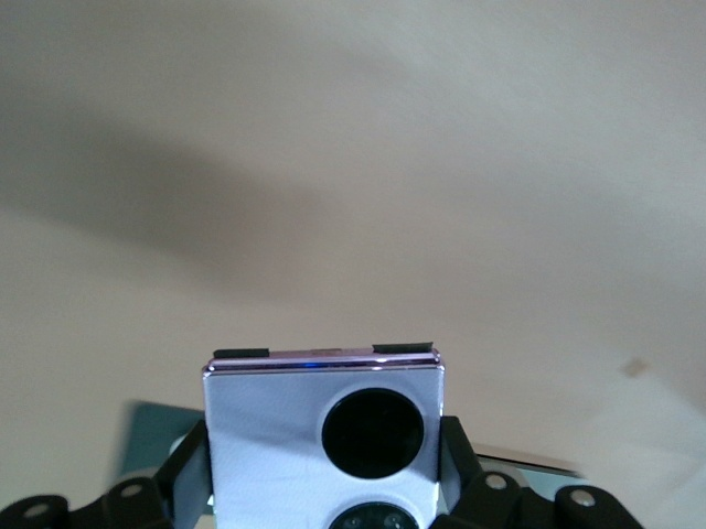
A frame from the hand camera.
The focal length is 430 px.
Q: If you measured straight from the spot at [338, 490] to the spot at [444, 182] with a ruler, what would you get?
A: about 24.7 centimetres
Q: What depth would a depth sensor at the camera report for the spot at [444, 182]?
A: about 32.9 centimetres
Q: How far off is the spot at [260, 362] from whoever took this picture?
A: about 13.4 centimetres
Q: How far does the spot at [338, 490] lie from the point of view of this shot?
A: about 14.0 centimetres
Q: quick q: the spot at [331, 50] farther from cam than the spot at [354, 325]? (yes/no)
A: no
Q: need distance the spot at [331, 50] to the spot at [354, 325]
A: about 22.2 centimetres
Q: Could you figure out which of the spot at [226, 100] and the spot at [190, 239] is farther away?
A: the spot at [190, 239]
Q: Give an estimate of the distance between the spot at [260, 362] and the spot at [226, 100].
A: about 20.6 centimetres
